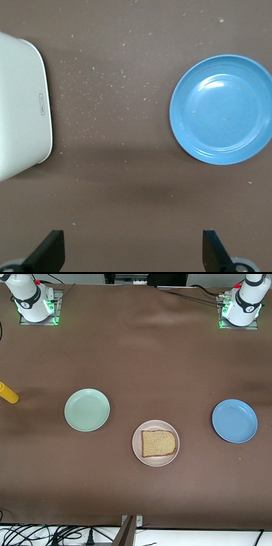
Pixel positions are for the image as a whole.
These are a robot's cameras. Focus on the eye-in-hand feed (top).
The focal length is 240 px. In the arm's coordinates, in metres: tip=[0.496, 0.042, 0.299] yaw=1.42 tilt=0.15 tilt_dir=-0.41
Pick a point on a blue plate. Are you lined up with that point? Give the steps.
Blue plate: pixel (226, 108)
Going straight down, the gripper lands at: (149, 141)
Gap right in the picture ≈ 0.144 m
Gap up in the picture ≈ 0.061 m
Picture right, in the arm's axes = (cos(yaw), sin(yaw)) = (cos(1.42), sin(1.42)) = (0.150, 0.989)
Picture up, in the arm's axes = (-sin(yaw), cos(yaw)) = (-0.989, 0.150)
Move = gap right × picture right + gap up × picture up = 0.144 × (0.150, 0.989) + 0.061 × (-0.989, 0.150) = (-0.039, 0.152) m
New position = tip + move = (0.496, 0.042) + (-0.039, 0.152) = (0.457, 0.194) m
Distance to move = √((-0.039)² + 0.152²) = 0.157 m
Lined up (within 0.02 m)? 0.157 ≥ 0.02, so no
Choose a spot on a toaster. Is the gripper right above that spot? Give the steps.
Toaster: pixel (2, 107)
Going straight down, the gripper lands at: (149, 141)
Gap right in the picture ≈ -0.187 m
Gap up in the picture ≈ 0.081 m
Picture right, in the arm's axes = (cos(yaw), sin(yaw)) = (cos(1.42), sin(1.42)) = (0.150, 0.989)
Picture up, in the arm's axes = (-sin(yaw), cos(yaw)) = (-0.989, 0.150)
Move = gap right × picture right + gap up × picture up = -0.187 × (0.150, 0.989) + 0.081 × (-0.989, 0.150) = (-0.108, -0.173) m
New position = tip + move = (0.496, 0.042) + (-0.108, -0.173) = (0.388, -0.131) m
Distance to move = √((-0.108)² + (-0.173)²) = 0.204 m
Lined up (within 0.02 m)? 0.204 ≥ 0.02, so no
